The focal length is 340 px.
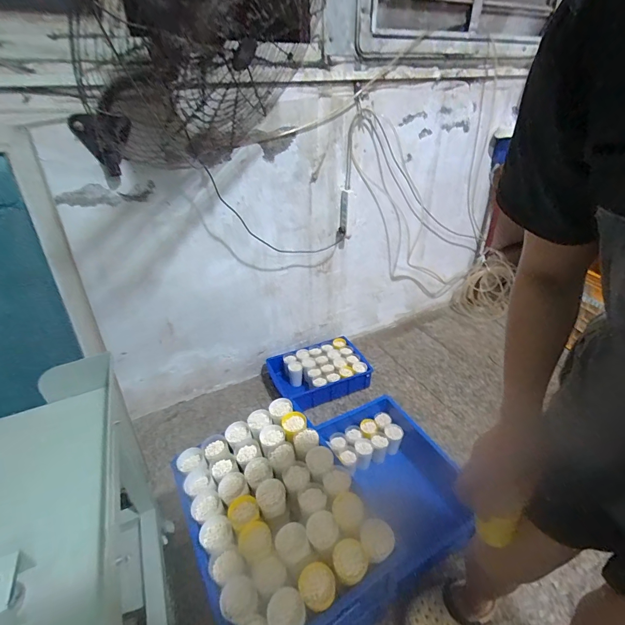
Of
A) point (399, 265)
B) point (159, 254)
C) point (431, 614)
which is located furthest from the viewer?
point (399, 265)

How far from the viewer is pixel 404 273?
1663 millimetres

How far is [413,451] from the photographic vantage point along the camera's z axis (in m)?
1.135

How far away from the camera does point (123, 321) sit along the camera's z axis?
1133mm

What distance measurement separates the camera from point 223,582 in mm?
620

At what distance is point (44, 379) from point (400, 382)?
124.0cm

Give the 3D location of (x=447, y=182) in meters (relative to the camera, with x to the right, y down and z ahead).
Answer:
(0.615, -0.592, 1.548)

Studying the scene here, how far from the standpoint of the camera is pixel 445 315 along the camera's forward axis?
1.882 m

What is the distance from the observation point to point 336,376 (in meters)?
1.401

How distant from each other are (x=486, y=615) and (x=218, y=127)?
1.343 metres

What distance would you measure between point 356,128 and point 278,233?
46.7 cm

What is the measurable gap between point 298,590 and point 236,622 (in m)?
0.112

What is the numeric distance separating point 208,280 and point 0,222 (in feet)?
1.854

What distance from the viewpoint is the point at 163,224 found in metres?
1.067

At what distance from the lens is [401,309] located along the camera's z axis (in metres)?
1.784

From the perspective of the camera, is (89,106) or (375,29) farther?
(375,29)

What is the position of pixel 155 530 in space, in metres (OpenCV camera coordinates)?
(-0.429, 0.595, 0.931)

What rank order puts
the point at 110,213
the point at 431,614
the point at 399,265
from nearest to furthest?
the point at 431,614 → the point at 110,213 → the point at 399,265

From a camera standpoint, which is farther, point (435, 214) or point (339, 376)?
point (435, 214)

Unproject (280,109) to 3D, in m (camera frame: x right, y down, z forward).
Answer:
(-0.099, -0.622, 1.046)

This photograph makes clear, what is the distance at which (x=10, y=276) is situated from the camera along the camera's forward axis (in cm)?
86.8

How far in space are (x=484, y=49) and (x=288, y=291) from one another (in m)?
1.170

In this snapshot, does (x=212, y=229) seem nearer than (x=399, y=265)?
Yes
